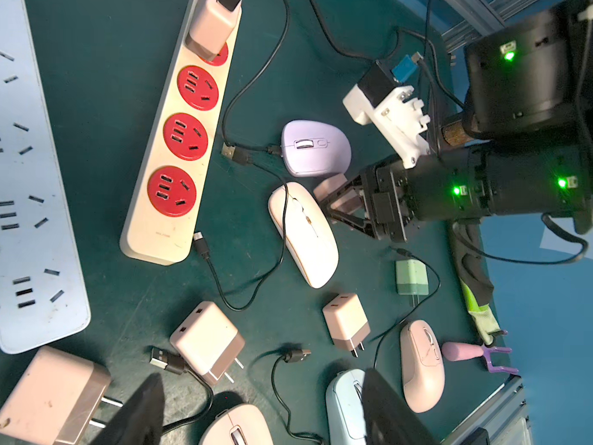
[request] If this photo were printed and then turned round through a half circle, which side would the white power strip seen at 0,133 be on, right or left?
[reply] right
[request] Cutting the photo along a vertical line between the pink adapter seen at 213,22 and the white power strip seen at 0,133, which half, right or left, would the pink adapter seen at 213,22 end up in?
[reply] right
